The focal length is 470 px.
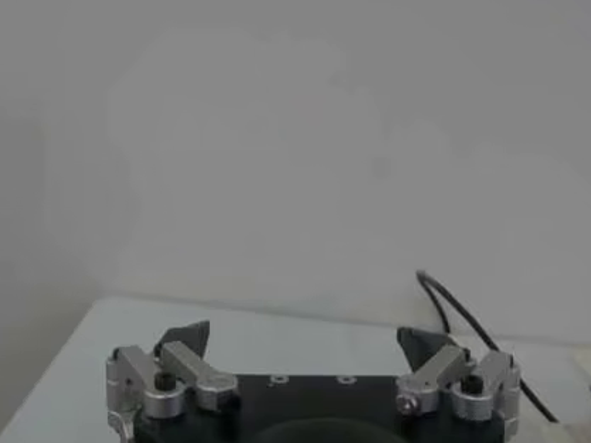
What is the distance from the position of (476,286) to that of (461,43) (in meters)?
0.299

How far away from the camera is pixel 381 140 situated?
20.86 inches

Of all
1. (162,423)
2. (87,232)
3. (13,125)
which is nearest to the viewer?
(162,423)

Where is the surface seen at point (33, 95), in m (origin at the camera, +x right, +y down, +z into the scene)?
(-0.282, -0.136, 0.489)

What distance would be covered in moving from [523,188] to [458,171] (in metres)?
0.085

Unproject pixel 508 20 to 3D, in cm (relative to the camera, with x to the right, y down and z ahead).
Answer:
(22.2, -21.0, 49.1)

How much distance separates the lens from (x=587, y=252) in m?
0.602

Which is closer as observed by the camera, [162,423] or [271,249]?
[162,423]

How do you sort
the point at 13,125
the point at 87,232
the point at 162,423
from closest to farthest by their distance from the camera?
the point at 162,423
the point at 13,125
the point at 87,232

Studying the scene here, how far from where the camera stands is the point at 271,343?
21.65 inches

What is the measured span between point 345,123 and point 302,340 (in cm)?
26.0

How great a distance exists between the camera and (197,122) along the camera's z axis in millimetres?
512

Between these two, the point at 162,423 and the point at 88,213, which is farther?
the point at 88,213

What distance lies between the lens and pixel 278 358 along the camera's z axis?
527 mm

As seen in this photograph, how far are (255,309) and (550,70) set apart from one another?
1.438 ft

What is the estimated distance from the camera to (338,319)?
610mm

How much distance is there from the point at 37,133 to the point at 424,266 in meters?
0.481

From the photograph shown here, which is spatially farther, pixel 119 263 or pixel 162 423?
pixel 119 263

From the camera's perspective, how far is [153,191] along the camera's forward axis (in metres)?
0.536

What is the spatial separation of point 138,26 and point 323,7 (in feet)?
0.627

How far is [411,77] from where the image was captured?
50.6 cm

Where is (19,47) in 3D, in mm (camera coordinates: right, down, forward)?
(-287, -181, 471)

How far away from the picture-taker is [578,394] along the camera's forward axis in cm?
55.9
